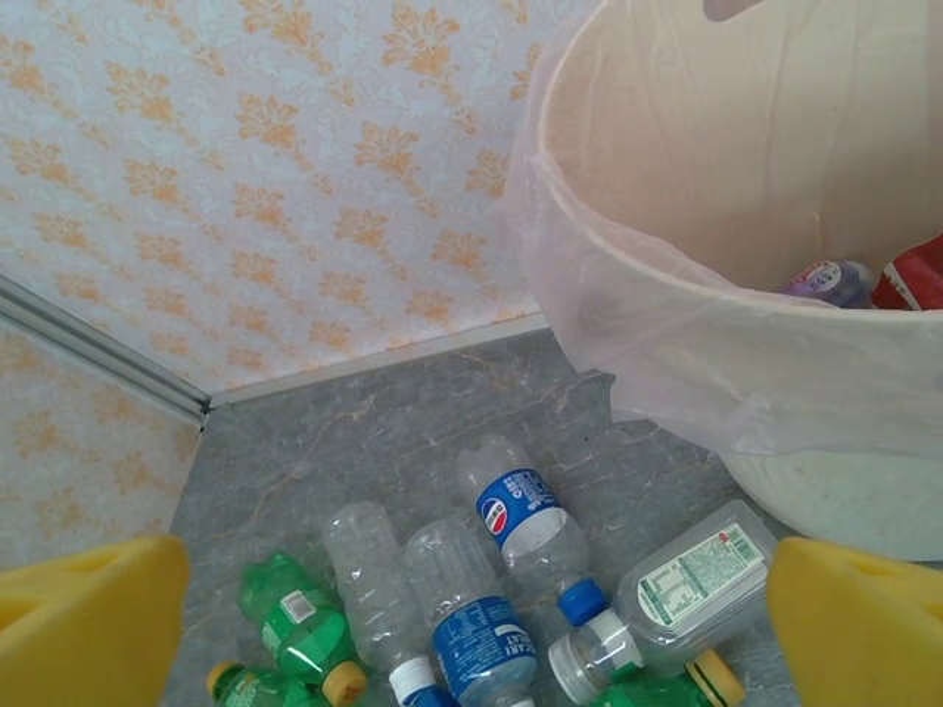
**What lateral correction lines the TCP up with the blue-labelled bottle at <523, 516>, in inches? Digits only. Count right as positive.**
1.3

**From the jaws, how far left or right is the bin at <693, 339>, in inches? Digits only. Positive means right.**
2.7

**Along the gripper's pointing direction, would the bin at <693, 339> lie beyond a 2.1 in advance?**
yes

